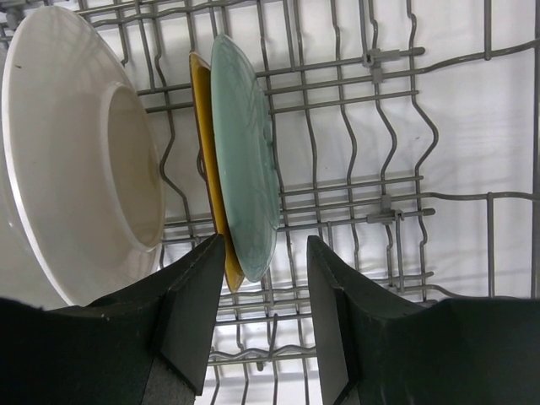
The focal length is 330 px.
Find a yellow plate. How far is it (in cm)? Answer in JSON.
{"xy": [199, 67], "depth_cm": 15.8}
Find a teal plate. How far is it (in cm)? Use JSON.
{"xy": [248, 176], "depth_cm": 15.9}
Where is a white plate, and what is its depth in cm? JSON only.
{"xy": [81, 156], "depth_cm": 14.5}
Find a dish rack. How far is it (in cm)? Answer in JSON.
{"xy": [396, 172], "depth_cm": 28.2}
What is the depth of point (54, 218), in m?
0.128
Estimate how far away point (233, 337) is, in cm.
31.8
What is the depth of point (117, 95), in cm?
18.6
